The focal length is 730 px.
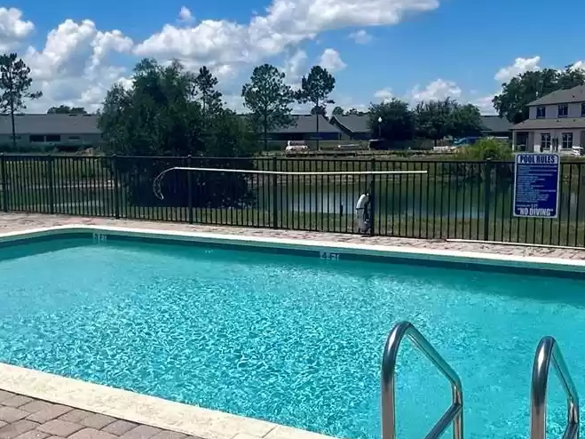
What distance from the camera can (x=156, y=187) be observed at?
14.3 meters

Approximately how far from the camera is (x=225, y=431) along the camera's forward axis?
12.9ft

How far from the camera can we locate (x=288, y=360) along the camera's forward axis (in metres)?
6.65

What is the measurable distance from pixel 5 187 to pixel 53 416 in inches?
488

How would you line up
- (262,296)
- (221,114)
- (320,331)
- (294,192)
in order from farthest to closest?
(221,114) → (294,192) → (262,296) → (320,331)

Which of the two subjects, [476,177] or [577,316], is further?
[476,177]

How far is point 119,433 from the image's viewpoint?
3918 millimetres

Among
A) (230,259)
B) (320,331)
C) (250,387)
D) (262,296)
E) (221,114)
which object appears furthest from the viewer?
(221,114)

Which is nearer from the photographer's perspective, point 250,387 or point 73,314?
point 250,387

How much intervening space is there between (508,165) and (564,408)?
239 inches

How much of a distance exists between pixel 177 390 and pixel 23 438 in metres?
2.11

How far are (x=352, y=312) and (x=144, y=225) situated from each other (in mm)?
6075

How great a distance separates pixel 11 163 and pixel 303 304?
31.5 feet

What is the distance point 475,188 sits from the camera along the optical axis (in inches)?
581

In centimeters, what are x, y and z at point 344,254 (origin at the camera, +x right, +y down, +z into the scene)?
(74, 51, 1047)

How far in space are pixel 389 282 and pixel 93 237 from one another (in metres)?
5.99

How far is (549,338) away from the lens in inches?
100

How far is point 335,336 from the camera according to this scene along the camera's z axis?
24.0 feet

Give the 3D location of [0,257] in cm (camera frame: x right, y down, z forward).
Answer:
(-466, 61, 1143)

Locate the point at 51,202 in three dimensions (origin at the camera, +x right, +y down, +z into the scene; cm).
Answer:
(-505, -35, 1508)

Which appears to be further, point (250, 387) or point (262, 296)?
point (262, 296)

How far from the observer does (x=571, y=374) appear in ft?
21.2

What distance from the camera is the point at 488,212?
35.4ft
